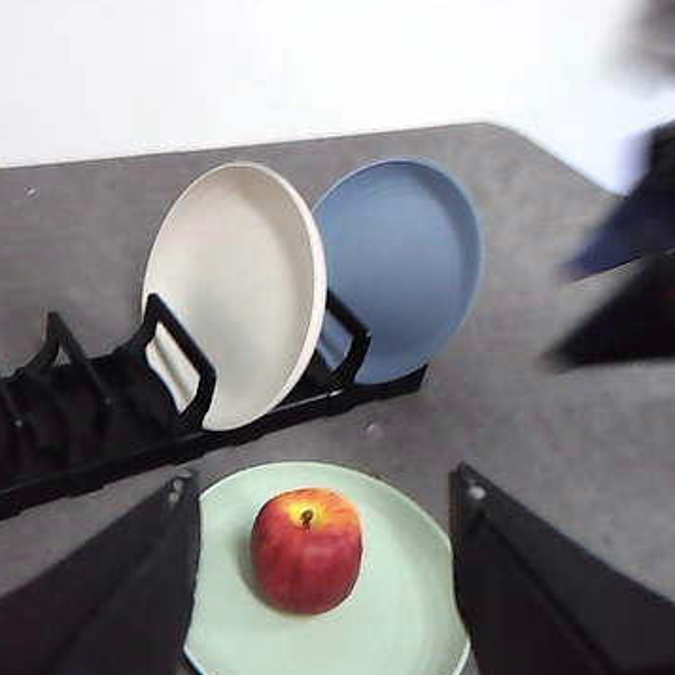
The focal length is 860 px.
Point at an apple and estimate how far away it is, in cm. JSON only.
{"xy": [305, 543], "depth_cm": 52.2}
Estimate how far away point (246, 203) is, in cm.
65.5
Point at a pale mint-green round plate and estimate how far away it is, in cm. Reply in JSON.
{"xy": [356, 670], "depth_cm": 52.4}
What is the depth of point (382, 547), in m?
0.60
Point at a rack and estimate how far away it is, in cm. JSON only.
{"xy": [2, 445], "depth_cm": 59.6}
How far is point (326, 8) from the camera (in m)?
1.01
